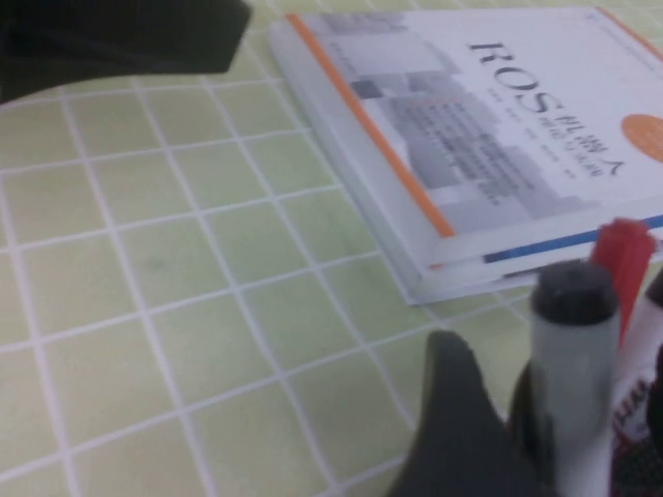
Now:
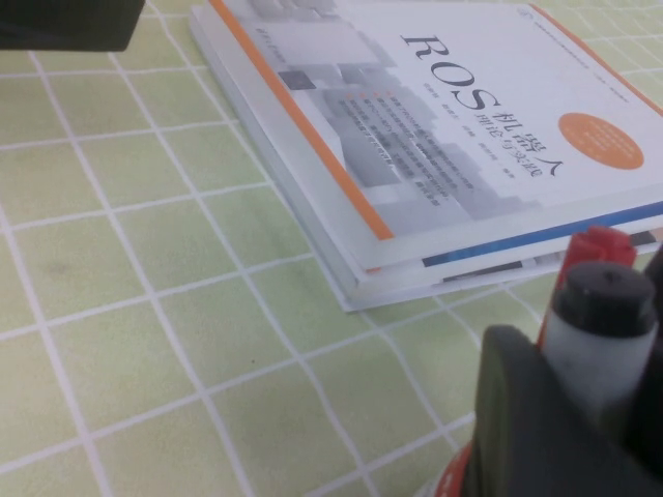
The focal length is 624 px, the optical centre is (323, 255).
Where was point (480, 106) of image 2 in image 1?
[543, 109]
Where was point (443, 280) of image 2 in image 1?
[504, 276]
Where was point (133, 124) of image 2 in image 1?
[217, 134]
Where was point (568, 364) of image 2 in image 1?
moved
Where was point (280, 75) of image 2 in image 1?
[351, 85]
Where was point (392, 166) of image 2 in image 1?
[455, 168]
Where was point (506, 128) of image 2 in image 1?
[568, 130]
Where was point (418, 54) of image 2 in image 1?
[482, 60]
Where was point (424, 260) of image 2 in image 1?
[484, 257]
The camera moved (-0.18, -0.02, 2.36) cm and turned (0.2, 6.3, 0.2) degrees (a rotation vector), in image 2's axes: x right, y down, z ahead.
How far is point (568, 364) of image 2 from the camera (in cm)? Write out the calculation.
Same point in image 1: it moved, so can't triangulate
Depth ≈ 9.6 cm
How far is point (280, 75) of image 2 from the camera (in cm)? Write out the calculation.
Same point in image 1: (351, 85)
Lens distortion: small
Corrected for the turn = (351, 85) rotated by (-0.2, -6.3, -0.2) degrees = (282, 87)
Parallax in y = 87 − 75 = 12 px
Pixels from centre = 87 − 255 = -168 px
Depth = (focal length × move down − pixels from centre × move ahead) ÷ parallax = (624 × (-0.02) − (-168) × 2.36) ÷ 12 = (-12.48 − (-396.48)) ÷ 12 = 384 ÷ 12 = 32.0 cm
